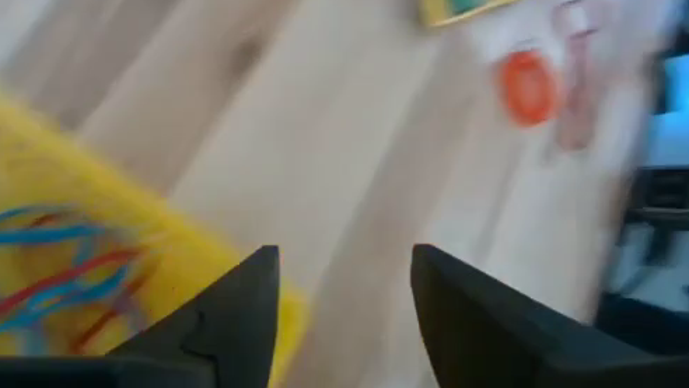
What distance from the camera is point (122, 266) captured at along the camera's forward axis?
168 millimetres

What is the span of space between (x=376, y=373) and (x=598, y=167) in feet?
0.86

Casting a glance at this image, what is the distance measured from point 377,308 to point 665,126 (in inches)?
14.65

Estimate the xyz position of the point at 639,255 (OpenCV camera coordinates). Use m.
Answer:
(0.238, 0.050, 0.385)

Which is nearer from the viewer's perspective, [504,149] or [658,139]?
[504,149]

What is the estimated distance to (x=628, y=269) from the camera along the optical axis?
387 mm

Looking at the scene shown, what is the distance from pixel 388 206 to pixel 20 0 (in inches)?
7.58

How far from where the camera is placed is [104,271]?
165mm

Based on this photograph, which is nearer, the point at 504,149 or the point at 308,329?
the point at 308,329

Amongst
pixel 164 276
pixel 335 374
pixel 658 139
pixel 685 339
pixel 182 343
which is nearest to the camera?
pixel 182 343

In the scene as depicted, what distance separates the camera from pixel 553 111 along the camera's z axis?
1.147 feet

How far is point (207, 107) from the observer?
7.81 inches

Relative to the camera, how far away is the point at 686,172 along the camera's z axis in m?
0.38

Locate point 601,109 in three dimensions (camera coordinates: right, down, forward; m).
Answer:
(0.212, -0.070, 0.389)

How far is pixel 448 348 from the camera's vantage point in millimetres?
88

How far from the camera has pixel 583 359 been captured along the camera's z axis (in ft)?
0.19

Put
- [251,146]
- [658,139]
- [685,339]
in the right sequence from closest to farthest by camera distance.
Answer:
[251,146], [685,339], [658,139]

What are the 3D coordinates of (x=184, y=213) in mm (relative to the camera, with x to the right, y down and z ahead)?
(-69, 8, 191)

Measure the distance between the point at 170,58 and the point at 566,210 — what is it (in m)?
0.30

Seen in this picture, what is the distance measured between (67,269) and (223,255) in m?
0.07

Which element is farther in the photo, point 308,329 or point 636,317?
point 636,317

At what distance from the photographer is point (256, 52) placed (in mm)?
213

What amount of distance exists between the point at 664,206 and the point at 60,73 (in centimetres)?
42.2
